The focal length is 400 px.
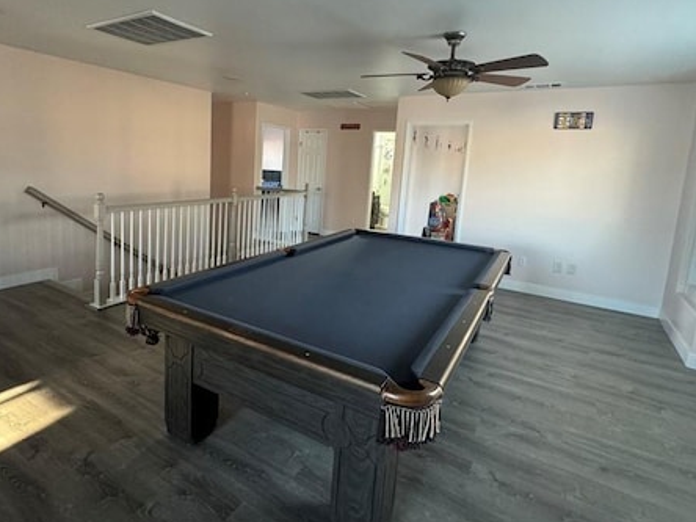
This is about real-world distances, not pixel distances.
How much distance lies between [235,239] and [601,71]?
427cm

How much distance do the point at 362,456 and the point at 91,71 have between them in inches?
189

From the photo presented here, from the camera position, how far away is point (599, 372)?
3.44 m

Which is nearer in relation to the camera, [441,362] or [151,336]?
[441,362]

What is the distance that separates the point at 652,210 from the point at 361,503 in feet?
15.0

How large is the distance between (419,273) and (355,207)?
16.1ft

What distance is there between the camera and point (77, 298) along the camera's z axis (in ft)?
12.1

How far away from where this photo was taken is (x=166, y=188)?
5.39m

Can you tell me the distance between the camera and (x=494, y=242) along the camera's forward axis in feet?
17.6

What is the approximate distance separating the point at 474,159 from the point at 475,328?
3745 mm

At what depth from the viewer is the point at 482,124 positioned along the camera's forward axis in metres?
5.13

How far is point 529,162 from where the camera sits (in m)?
5.02

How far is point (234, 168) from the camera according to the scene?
282 inches

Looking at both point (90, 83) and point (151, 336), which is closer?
point (151, 336)

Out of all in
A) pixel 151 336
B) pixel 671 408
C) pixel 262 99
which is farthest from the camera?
pixel 262 99

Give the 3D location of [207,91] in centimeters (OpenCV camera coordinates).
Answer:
(-211, -254, 557)

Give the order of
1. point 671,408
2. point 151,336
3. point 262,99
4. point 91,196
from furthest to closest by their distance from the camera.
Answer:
point 262,99, point 91,196, point 671,408, point 151,336

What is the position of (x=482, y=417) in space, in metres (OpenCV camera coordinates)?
(0.78, 0.92, 2.68)

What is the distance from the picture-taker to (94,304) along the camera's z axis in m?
3.53

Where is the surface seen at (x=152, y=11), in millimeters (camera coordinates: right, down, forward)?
(-1316, -1677, 2401)

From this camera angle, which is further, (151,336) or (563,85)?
(563,85)

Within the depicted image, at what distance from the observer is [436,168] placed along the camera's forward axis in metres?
5.91

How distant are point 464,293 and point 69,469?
7.23 feet
